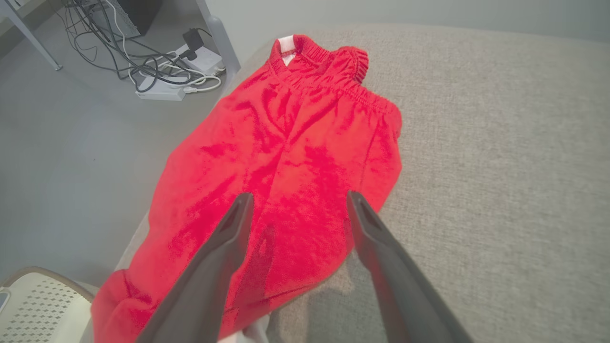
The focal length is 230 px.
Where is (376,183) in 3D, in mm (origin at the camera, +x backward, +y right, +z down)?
(-141, 43, 10)

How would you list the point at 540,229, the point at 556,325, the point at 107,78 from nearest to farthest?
the point at 556,325
the point at 540,229
the point at 107,78

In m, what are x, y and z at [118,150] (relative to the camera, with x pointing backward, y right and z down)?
(-0.813, -0.648, -0.056)

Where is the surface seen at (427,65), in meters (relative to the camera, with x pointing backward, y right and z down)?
(-0.229, 0.121, -0.099)

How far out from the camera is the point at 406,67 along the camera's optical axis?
0.231 m

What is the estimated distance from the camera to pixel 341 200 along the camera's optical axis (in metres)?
0.136

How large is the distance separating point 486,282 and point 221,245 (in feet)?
0.473

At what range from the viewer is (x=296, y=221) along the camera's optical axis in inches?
5.32

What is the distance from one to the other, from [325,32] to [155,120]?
0.796 m

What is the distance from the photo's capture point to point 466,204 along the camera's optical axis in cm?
15.1

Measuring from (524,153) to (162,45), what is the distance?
1.413 meters

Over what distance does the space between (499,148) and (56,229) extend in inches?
41.62

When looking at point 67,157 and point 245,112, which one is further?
point 67,157

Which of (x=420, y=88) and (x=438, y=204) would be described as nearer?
(x=438, y=204)

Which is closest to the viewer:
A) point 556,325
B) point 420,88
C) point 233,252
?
point 233,252

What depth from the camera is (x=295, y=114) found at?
0.175 metres

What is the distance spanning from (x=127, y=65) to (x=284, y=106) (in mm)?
1285

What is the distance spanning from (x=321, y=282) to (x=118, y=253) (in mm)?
716

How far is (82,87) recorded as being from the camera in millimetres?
1060

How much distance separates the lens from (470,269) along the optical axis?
133 mm

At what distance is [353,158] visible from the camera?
0.142 meters

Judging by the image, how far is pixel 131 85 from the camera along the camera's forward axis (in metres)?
0.990

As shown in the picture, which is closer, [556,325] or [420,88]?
[556,325]
